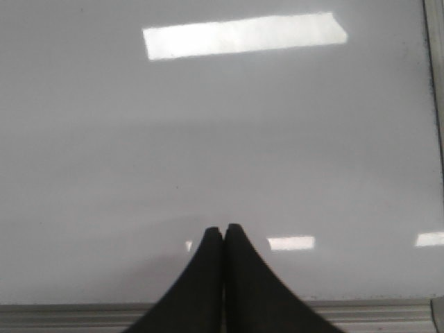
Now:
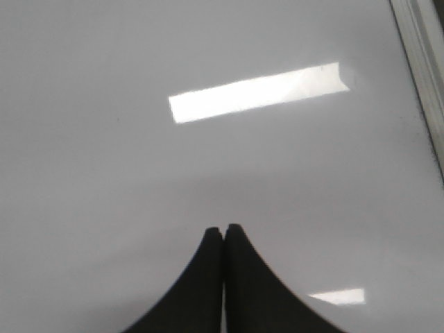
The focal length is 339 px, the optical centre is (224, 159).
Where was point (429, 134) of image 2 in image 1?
[430, 65]
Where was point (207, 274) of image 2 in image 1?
on the gripper
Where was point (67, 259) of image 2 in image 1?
[18, 166]
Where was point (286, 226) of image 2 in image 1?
[266, 150]
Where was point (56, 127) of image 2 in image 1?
[7, 11]
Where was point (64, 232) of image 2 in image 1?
[15, 135]
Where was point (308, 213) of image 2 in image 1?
[291, 138]
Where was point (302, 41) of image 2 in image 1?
out of view
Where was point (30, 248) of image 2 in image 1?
out of view
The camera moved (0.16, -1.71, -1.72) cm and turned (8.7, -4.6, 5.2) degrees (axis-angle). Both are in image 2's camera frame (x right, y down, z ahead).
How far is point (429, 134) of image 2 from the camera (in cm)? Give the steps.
In image 1: (430, 65)
Lens distortion: small
With the camera's turn undone = (430, 65) rotated by (-8.7, 4.6, -5.2) degrees = (454, 96)
Shift in y = 96 - 134 = -38 px
Pixels from centre = 96 - 159 = -63 px
Depth = (focal length * move down - pixels from centre * move ahead) / shift = (339 * (-1.71) - (-63) * (-1.72)) / (-38) = (-579.69 - 108.36) / (-38) = -688.05 / (-38) = 18.1 cm
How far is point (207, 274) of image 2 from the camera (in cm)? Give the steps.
In image 1: it moves with the camera, so can't triangulate
Depth by eye: about 8.3 cm
